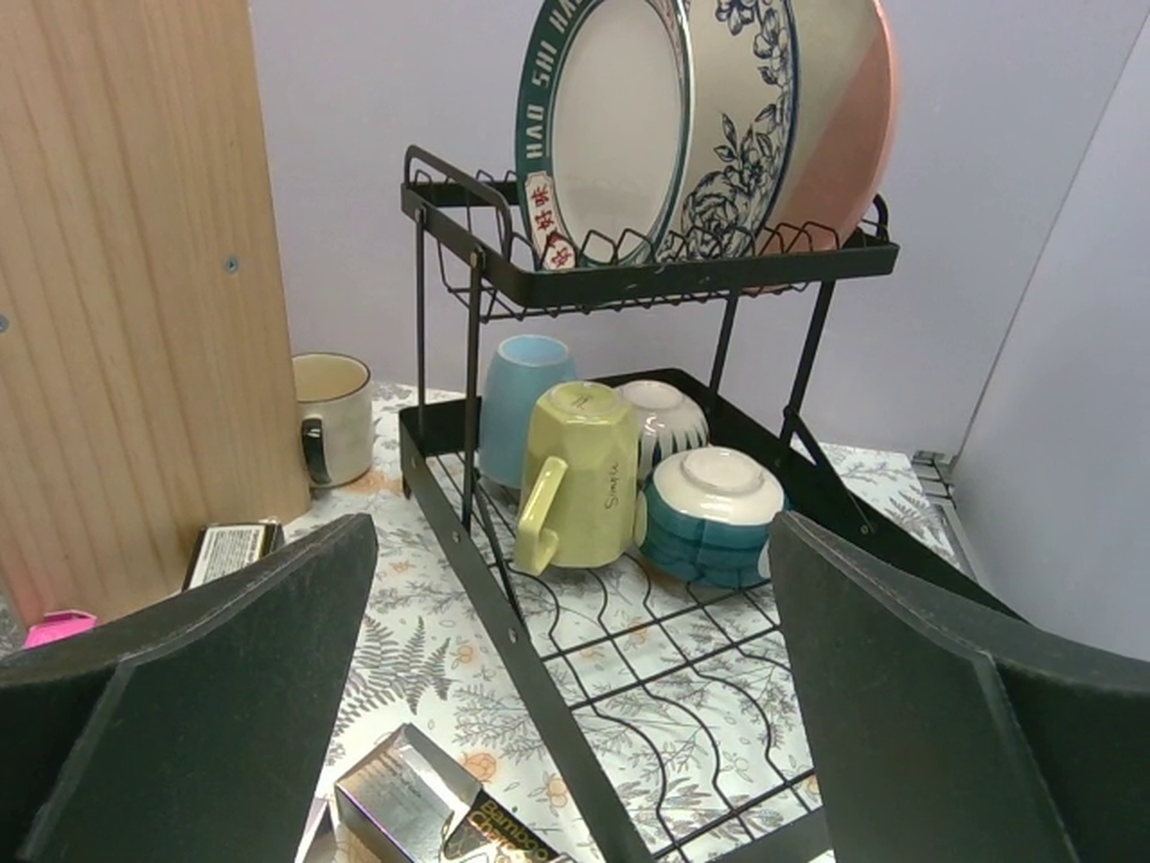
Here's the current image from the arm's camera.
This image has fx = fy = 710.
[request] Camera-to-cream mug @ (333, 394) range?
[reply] 58.5 centimeters
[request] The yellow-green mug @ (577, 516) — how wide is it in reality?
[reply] 7.5 centimeters
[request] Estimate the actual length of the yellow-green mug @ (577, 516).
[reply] 12.5 centimeters
